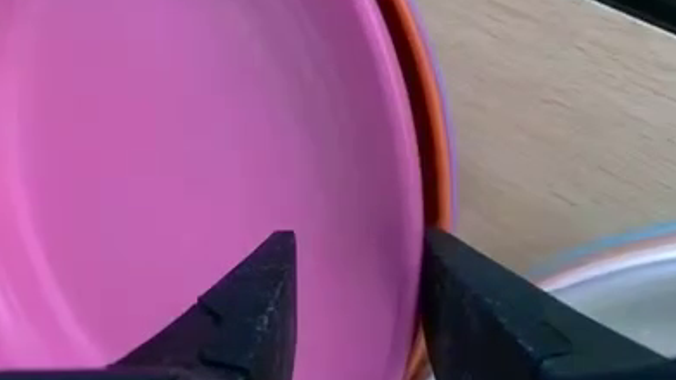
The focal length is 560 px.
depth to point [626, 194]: 14 centimetres
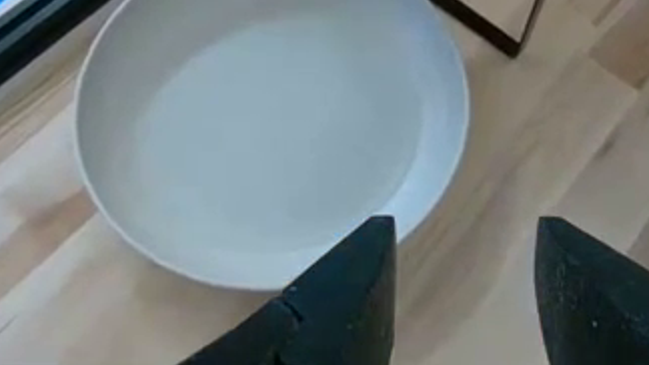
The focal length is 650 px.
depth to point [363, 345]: 7 centimetres
